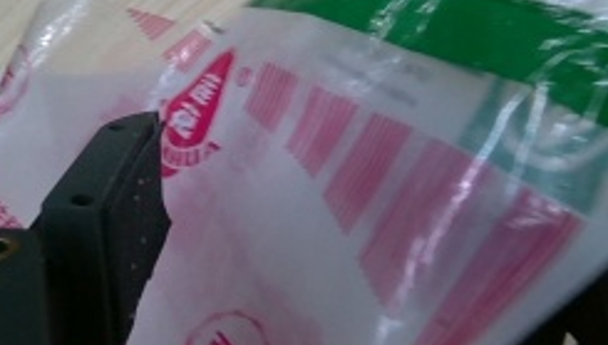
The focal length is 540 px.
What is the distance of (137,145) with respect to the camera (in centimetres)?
8.4

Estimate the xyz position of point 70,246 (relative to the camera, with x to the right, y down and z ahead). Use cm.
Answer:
(-3.1, 1.0, 7.0)

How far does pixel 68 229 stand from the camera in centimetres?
7.0

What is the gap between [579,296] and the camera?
0.071m

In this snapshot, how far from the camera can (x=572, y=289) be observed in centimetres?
7.1

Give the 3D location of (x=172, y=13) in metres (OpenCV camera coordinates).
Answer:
(-0.046, -0.055, 0.182)

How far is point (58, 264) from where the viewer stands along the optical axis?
2.81 inches

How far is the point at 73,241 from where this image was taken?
0.070m

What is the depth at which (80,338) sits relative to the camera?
2.93 inches

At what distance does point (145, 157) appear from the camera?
85 mm
